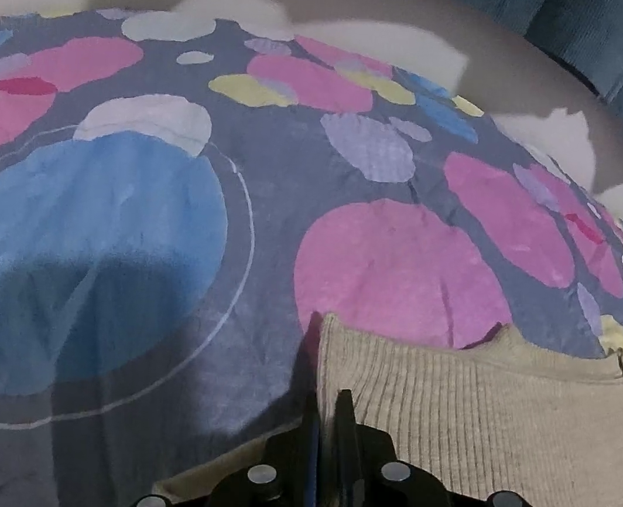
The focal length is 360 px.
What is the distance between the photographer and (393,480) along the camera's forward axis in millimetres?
76

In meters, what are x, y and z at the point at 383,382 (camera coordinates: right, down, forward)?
(0.029, 0.052, 0.137)

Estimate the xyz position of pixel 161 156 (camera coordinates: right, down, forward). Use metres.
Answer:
(-0.076, -0.052, 0.169)

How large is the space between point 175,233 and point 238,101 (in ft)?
0.45

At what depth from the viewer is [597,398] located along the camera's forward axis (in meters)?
0.18

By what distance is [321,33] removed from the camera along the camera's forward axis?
17.13 inches

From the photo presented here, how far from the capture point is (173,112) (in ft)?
0.66

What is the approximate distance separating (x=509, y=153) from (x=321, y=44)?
27.7 centimetres

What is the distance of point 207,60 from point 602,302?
409 mm

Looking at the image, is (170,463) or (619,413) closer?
(170,463)

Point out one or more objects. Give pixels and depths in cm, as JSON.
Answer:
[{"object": "beige ribbed knit sweater", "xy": [529, 436], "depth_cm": 14.4}]

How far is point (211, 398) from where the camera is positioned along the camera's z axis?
0.10 m

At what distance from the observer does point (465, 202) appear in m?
0.24

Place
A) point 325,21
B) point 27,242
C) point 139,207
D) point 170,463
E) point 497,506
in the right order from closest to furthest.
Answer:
point 497,506 < point 170,463 < point 27,242 < point 139,207 < point 325,21

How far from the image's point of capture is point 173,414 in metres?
0.09

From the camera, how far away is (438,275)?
0.574ft

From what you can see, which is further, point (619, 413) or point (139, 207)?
point (619, 413)

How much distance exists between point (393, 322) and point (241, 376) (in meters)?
0.07
